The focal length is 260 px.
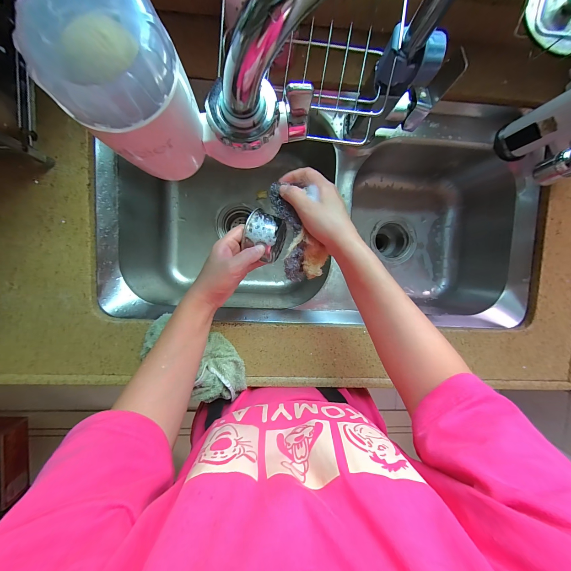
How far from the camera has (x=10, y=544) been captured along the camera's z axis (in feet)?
0.503

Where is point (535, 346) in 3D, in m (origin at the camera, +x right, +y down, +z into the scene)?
(0.413, 0.101, 0.425)

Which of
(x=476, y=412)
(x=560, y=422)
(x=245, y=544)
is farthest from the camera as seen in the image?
(x=560, y=422)

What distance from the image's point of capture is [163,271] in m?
0.546

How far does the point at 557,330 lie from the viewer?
0.428 meters

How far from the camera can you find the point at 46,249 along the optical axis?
37.9 centimetres

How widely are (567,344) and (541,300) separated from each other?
0.090 metres

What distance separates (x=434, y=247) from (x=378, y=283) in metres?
0.414

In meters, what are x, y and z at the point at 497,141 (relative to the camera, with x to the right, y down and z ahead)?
(0.357, -0.242, 0.432)

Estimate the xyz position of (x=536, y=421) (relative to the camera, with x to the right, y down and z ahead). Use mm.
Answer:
(973, 527, 995)

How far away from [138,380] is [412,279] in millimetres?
566

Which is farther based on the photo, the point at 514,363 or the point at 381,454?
the point at 514,363

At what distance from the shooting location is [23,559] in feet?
0.485

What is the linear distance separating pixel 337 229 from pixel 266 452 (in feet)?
0.768

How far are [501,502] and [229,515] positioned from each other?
170 mm

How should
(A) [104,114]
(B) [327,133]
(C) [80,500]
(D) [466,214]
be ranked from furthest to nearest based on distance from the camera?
(D) [466,214] → (B) [327,133] → (C) [80,500] → (A) [104,114]

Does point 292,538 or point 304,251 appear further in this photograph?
point 304,251

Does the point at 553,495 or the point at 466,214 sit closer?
the point at 553,495

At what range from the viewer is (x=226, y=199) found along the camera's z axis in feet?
1.960

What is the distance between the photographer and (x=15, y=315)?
1.257 feet

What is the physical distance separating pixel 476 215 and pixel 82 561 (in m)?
0.699

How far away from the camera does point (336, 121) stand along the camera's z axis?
41.6cm

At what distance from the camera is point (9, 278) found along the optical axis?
379 mm
